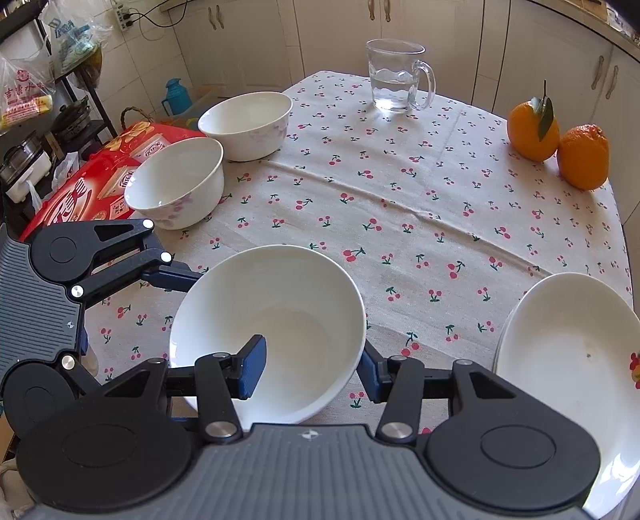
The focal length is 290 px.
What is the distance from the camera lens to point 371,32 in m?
0.823

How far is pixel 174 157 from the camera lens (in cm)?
28.4

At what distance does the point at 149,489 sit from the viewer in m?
0.037

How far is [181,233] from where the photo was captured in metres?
0.275

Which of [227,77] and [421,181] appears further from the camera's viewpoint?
[227,77]

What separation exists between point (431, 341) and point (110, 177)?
537 mm

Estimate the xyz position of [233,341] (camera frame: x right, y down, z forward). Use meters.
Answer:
(-0.043, 0.037, 0.163)

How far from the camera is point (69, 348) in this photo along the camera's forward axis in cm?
10.5

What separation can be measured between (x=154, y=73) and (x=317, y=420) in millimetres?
1858

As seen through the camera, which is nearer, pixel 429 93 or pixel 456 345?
pixel 456 345

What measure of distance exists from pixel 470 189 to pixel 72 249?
34.0cm

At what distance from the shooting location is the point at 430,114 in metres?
0.354

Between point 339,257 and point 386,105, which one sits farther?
point 386,105

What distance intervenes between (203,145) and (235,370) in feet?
0.858

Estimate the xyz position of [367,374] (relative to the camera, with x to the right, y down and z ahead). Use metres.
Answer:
(0.022, 0.038, 0.108)

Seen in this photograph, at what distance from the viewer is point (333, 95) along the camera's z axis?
0.402 m

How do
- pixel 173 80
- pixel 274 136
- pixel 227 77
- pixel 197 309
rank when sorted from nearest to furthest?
pixel 197 309 < pixel 274 136 < pixel 173 80 < pixel 227 77

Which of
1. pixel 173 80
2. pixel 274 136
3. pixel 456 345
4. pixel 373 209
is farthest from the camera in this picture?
pixel 173 80

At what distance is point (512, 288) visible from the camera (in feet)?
0.676

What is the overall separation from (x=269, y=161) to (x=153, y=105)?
62.46 inches

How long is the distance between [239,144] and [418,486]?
0.310 metres

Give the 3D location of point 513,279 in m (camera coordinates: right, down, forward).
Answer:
(0.172, 0.004, 0.210)

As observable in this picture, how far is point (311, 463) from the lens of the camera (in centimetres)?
4.8
